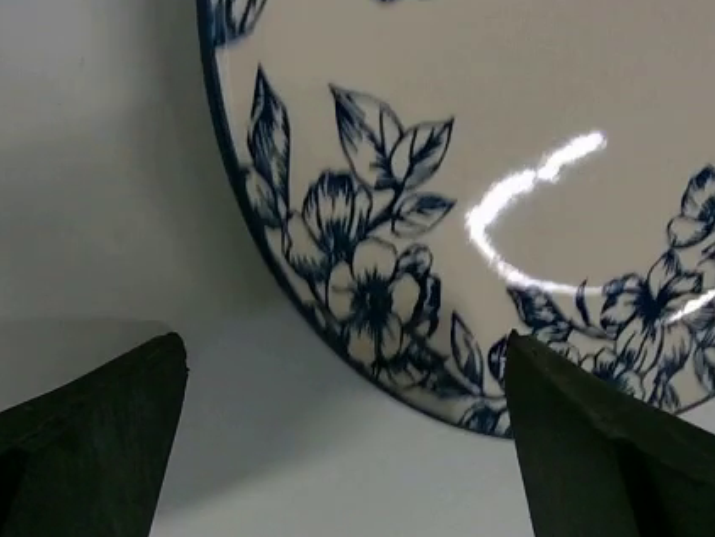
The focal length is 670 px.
Prompt: distance from camera to point 371,424?
Response: The camera is 178 millimeters from point 371,424.

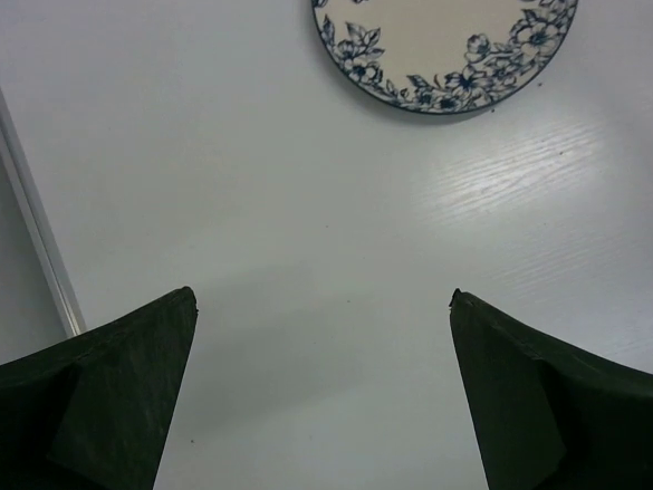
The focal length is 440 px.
Prompt: distance from camera to point 278,260?
Response: The camera is 395 millimeters from point 278,260.

